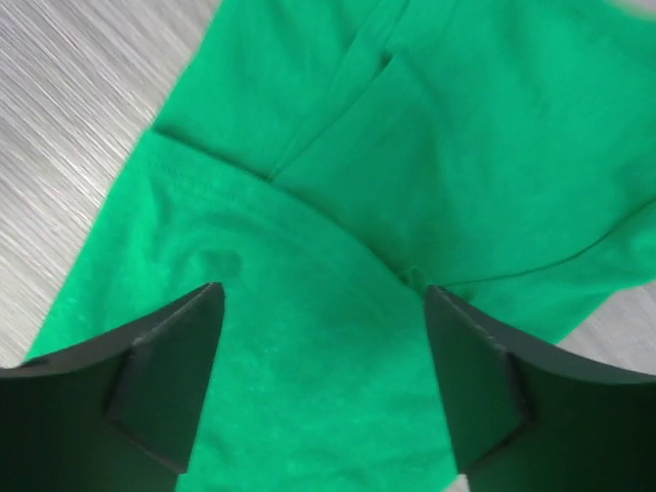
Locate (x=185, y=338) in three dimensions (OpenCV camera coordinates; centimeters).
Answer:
(-3.9, 2.5, 10.8)

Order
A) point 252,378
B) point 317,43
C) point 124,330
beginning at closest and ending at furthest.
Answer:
point 124,330 → point 317,43 → point 252,378

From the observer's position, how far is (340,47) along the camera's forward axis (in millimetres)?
186

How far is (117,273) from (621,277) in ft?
0.837

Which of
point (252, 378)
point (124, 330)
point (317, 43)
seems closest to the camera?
point (124, 330)

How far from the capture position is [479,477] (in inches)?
3.75

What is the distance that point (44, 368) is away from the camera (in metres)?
0.068

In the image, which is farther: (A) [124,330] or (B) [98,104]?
(B) [98,104]

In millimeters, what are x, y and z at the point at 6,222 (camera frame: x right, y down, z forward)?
(-169, -12, 207)

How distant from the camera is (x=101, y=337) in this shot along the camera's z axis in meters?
0.092

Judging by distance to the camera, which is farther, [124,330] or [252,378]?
[252,378]

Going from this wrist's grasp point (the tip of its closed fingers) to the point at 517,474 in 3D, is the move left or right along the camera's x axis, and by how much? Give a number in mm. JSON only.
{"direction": "right", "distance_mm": 40}

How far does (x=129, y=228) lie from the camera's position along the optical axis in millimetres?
200

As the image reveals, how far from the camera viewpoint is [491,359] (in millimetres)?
88

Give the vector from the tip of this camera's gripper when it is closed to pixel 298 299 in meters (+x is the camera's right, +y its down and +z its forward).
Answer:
(-0.013, 0.009, 0.051)

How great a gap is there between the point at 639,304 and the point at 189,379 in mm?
230

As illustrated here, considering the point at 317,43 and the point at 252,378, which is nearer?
the point at 317,43

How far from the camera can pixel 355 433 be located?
20.7cm

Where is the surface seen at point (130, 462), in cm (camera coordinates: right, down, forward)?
(-4.0, 4.4, 8.1)

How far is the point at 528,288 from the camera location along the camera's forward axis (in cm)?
20.1

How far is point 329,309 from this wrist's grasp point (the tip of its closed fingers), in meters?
0.054

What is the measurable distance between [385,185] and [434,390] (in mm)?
108

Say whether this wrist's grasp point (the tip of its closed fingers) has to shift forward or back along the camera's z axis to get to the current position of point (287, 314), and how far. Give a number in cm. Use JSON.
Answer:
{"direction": "forward", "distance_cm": 5.2}

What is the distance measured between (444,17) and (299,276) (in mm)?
141

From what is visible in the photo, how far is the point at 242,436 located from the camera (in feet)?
0.662

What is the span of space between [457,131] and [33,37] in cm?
21.3
